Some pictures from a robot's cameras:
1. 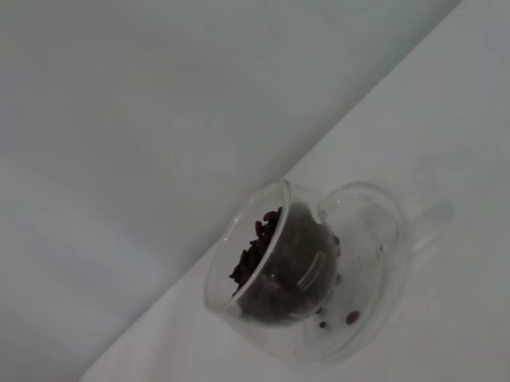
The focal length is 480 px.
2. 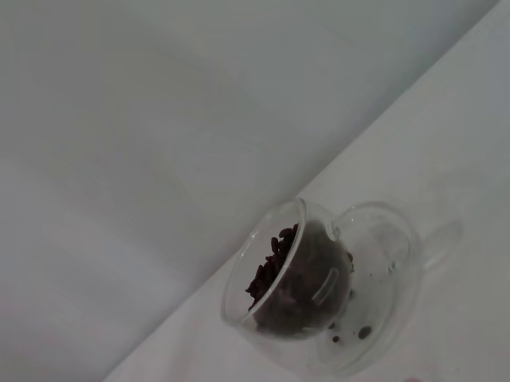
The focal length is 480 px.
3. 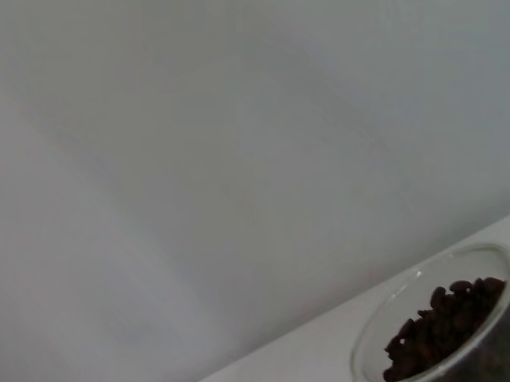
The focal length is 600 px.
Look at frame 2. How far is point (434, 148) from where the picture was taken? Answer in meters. Roughly 0.300 m.
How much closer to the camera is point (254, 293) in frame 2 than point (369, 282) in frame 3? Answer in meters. 0.248 m.
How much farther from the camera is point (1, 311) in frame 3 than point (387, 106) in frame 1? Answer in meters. 0.335 m.
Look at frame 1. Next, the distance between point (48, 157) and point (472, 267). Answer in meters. Roughly 0.440 m.
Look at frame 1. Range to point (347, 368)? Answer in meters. Roughly 0.231 m.
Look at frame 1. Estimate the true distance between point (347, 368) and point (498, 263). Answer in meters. Roughly 0.086 m.
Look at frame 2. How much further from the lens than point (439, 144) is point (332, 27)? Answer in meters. Roughly 0.104 m.
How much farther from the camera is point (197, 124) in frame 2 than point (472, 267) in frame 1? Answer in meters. 0.268 m.
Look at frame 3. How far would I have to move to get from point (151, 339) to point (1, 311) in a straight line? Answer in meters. Roughly 0.190 m.
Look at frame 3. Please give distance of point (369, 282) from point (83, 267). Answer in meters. Roughly 0.292 m.
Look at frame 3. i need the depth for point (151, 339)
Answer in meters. Roughly 0.631 m.
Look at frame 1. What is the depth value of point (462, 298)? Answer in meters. Roughly 0.196 m.
